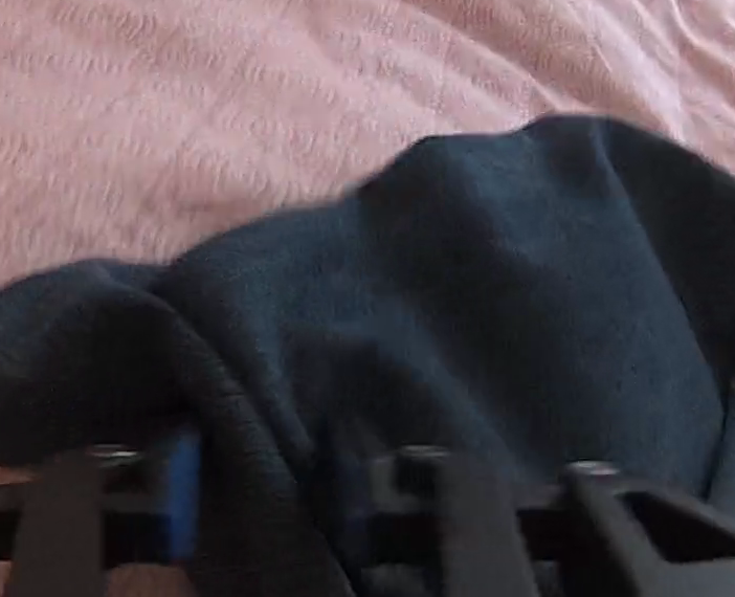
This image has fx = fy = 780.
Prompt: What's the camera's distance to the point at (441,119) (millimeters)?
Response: about 308 millimeters

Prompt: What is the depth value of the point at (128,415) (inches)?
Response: about 6.0 inches

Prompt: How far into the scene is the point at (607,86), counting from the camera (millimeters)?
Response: about 377 millimeters

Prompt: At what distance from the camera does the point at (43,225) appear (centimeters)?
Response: about 20.1 centimeters

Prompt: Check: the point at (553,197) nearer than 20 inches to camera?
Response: yes

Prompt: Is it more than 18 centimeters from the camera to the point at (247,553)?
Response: no

